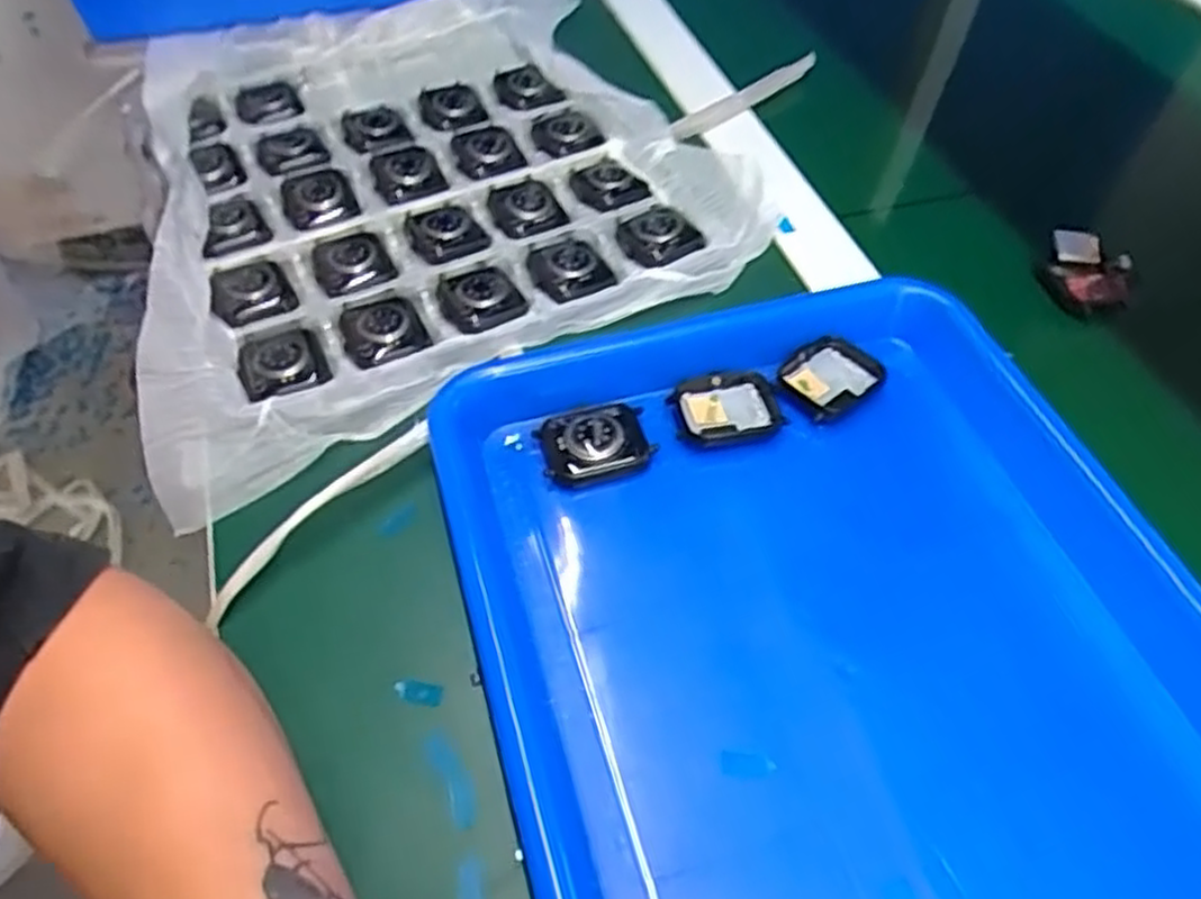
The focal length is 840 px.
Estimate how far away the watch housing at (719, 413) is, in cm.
37.4
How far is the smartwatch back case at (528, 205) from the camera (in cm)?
46.8
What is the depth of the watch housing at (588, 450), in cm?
36.4
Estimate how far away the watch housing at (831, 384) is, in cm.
38.4
